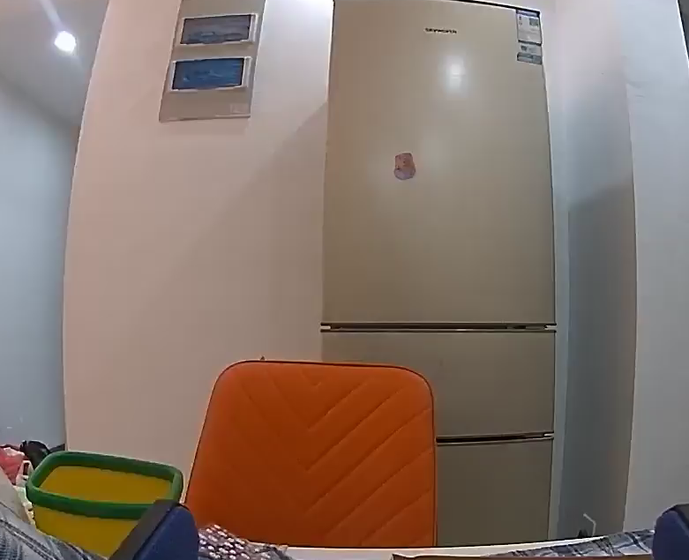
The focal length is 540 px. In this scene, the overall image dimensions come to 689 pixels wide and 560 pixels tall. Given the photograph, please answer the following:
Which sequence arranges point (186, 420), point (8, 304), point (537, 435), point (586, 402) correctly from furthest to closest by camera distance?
point (8, 304) > point (186, 420) > point (586, 402) > point (537, 435)

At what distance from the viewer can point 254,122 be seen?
1.713 metres

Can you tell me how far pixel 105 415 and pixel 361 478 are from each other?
127.5 cm

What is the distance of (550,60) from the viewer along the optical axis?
1.753 meters

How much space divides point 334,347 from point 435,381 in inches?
8.87

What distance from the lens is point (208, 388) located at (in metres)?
1.639

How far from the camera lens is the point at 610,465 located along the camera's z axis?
4.173ft

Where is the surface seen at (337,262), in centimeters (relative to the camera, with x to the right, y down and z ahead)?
(-1.5, -3.8, 115.4)

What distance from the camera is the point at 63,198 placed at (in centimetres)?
330.8

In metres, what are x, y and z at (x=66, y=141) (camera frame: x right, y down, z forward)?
(-1.944, -0.998, 3.341)

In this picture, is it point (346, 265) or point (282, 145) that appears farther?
point (282, 145)

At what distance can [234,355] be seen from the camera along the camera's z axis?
1.648m

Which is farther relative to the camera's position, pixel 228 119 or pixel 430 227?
pixel 228 119

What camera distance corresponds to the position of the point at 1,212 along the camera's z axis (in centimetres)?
273.8

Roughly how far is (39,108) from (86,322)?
7.149ft

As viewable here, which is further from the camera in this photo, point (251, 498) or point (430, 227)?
point (430, 227)

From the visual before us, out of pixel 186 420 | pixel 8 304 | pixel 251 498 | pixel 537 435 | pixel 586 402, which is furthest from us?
pixel 8 304

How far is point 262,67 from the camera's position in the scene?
5.681ft

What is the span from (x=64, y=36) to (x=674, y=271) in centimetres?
281.1

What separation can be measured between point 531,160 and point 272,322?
2.953 feet

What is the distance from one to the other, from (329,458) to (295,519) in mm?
102

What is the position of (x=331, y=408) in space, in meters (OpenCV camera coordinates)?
(-0.020, 0.175, 0.729)

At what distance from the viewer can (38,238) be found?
3.080m
